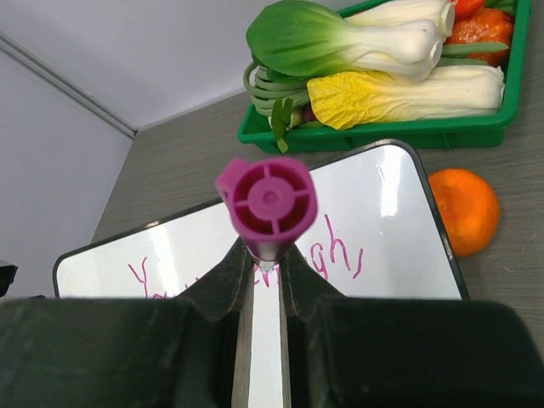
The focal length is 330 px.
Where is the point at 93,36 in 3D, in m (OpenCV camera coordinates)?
(-0.376, -0.348, 0.688)

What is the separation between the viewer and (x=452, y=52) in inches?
14.20

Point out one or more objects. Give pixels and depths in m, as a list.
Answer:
- marker [266, 200]: 0.059 m
- orange [463, 208]: 0.300 m

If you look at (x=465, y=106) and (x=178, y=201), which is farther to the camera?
(x=178, y=201)

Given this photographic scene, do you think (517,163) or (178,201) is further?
(178,201)

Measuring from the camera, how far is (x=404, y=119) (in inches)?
14.74

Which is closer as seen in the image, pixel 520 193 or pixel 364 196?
pixel 364 196

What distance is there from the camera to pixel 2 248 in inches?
27.39

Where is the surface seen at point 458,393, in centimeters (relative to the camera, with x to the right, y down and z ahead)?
(1.6, 1.7, 2.9)

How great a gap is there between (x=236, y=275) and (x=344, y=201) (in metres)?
0.200

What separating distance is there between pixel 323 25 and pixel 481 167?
236 mm

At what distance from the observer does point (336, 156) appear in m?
0.287

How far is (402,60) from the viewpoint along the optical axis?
32.6 cm

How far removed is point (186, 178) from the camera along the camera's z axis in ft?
2.223

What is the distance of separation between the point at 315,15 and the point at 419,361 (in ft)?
1.413

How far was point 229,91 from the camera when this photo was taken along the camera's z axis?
75.7 cm

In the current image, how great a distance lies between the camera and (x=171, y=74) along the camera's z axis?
0.749 m

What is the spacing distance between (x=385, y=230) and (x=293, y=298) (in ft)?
0.683
